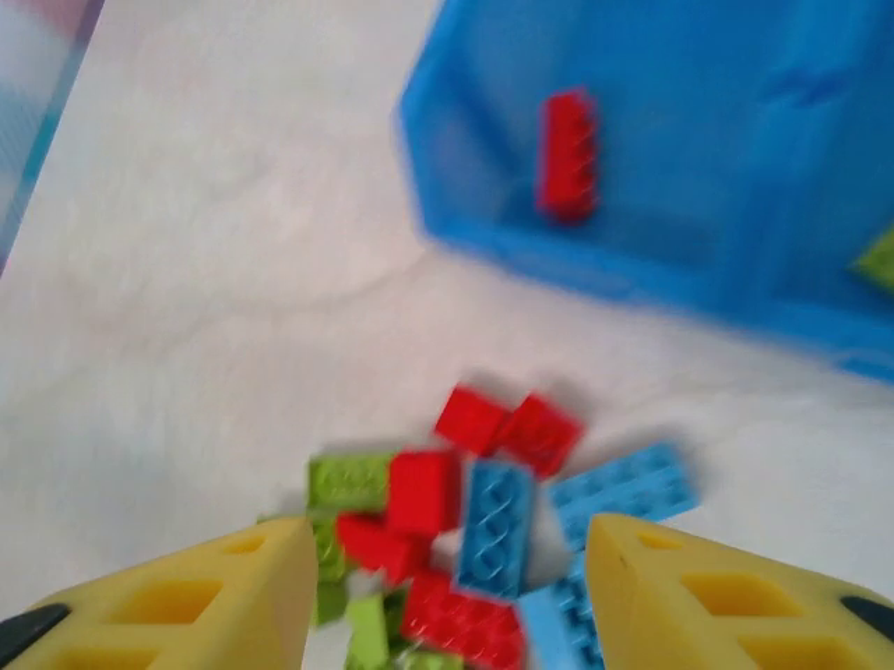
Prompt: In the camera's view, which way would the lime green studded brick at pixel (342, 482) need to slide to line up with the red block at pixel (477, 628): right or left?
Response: right

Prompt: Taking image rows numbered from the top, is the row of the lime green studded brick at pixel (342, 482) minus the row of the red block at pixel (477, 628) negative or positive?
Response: negative

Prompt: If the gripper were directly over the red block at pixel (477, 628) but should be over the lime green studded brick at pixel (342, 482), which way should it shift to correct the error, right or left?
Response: left

